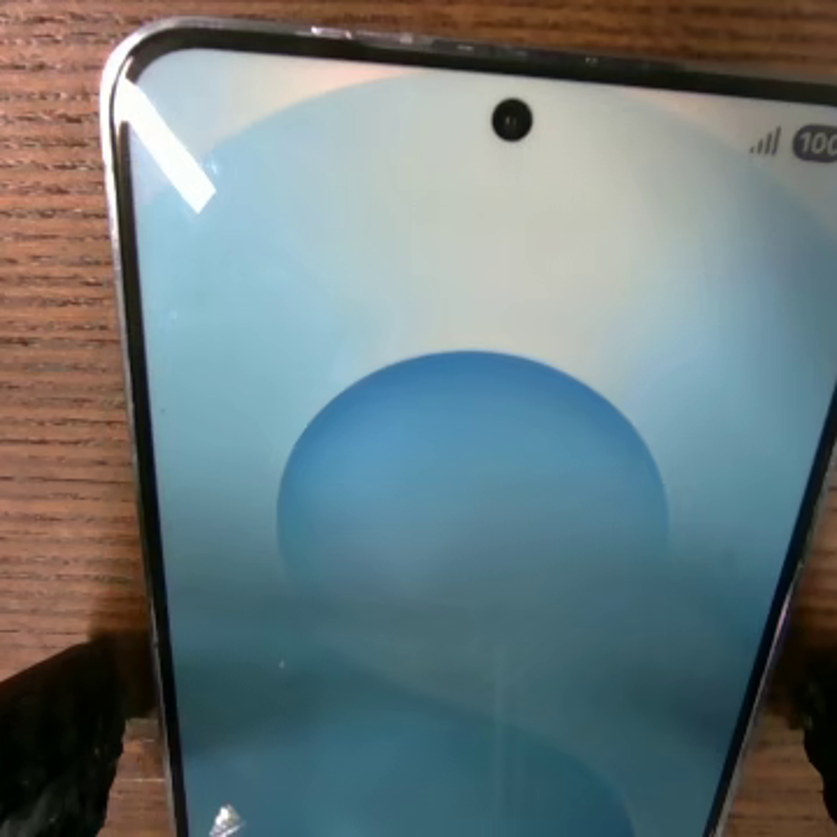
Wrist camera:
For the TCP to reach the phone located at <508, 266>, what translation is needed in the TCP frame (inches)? right by 0.2 inches, up by 2.1 inches, back by 0.0 inches
